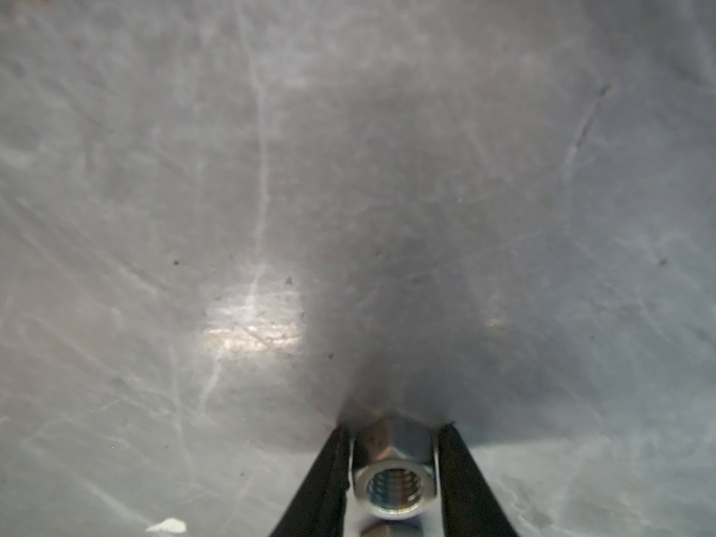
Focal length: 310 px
1. how wide would u say the silver nut located at (393, 451) is
A: 2.3 centimetres
B: 4.9 centimetres
C: 1.1 centimetres
A: 2.3 centimetres
